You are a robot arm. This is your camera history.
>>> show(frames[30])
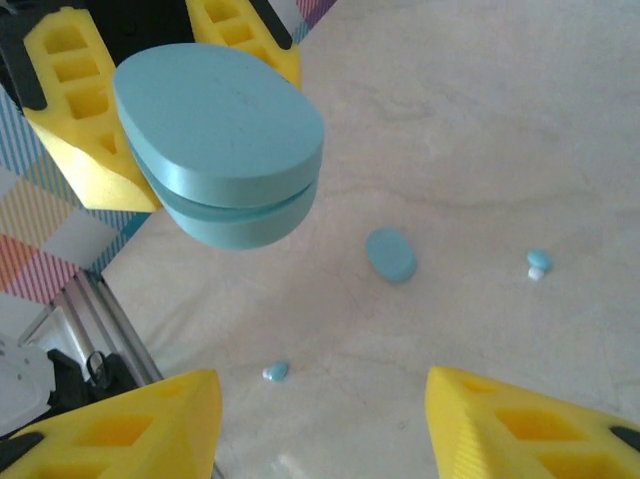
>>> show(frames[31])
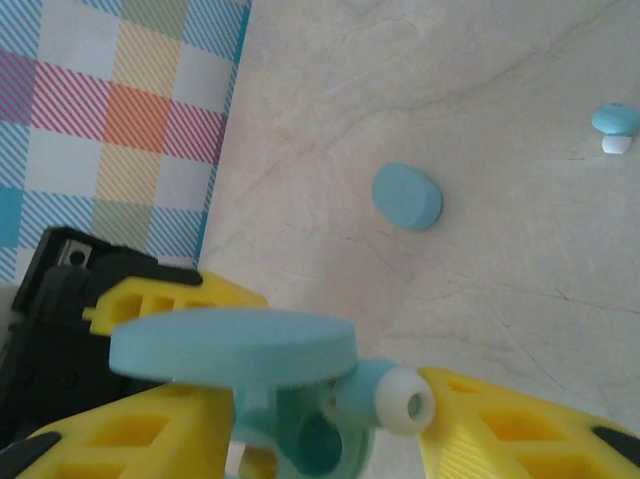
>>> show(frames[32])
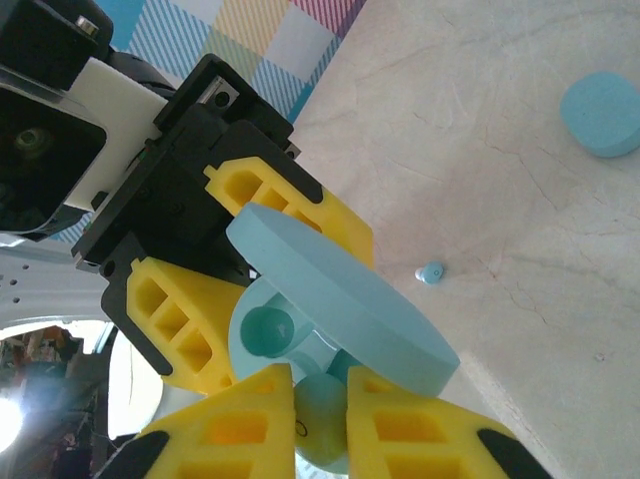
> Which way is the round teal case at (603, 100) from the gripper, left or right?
From what I can see, right.
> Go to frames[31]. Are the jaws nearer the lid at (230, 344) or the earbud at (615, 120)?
It's the lid.
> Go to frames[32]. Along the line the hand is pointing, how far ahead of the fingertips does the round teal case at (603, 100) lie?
Roughly 20.6 cm.
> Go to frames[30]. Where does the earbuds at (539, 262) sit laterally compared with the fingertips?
Something like 19.3 cm right.
